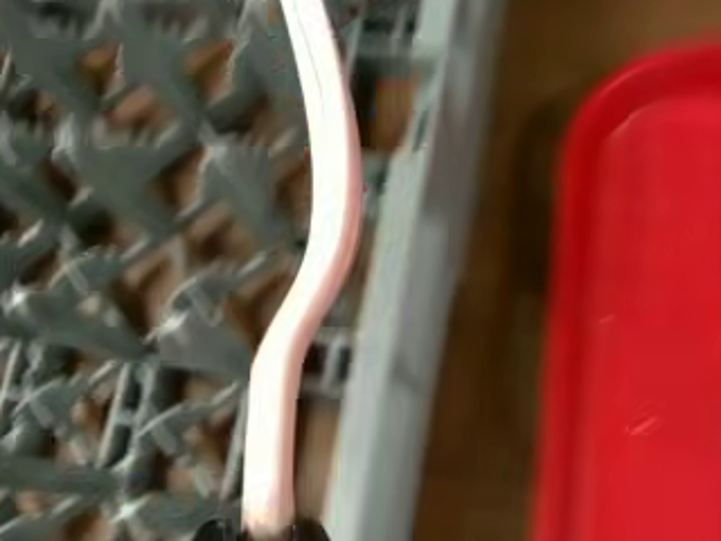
Camera-to-point at [192, 125] range? Give it in millimetres. -> about 307 mm
Estimate how far from the lens the point at [107, 264] is. Give it in millimetres. -> about 288 mm
How much distance separates the camera from the point at [393, 352]? Give it in millimetres. -> about 186 mm
Quick check: how far is the point at [192, 125] from the point at [393, 352]? Give it in millimetres. -> about 167 mm
Give me the depth of the point at [508, 298]. Give it in millimetres. -> about 282 mm
How far does the camera sit from the point at [573, 23]? Give it in millimetres. -> about 314 mm
How far off is the point at [66, 350] from whoever took this picture? Give it in millimetres. -> about 294 mm
distance from camera to the point at [190, 226]? Give it in millimetres. -> about 307 mm
